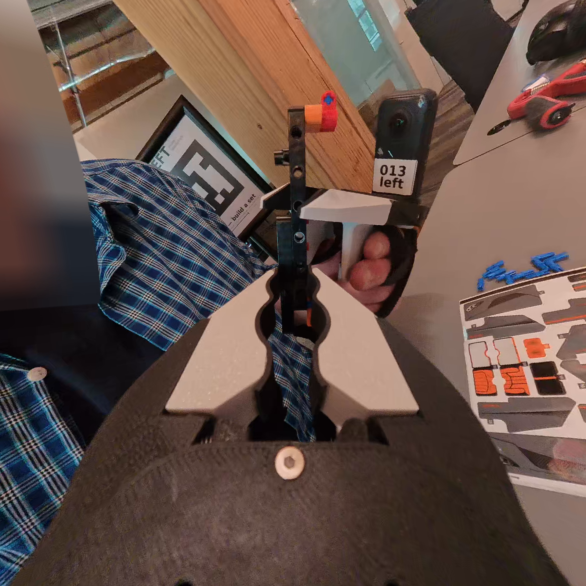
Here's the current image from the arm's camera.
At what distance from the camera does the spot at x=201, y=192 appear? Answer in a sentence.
In this image, the depth of the spot at x=201, y=192 is roughly 63.2 centimetres.

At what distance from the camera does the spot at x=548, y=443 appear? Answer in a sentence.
In this image, the depth of the spot at x=548, y=443 is roughly 15.4 centimetres.

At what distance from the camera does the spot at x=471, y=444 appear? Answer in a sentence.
In this image, the depth of the spot at x=471, y=444 is roughly 5.6 centimetres.

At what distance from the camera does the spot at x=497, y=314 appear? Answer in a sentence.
In this image, the depth of the spot at x=497, y=314 is roughly 22.4 centimetres.

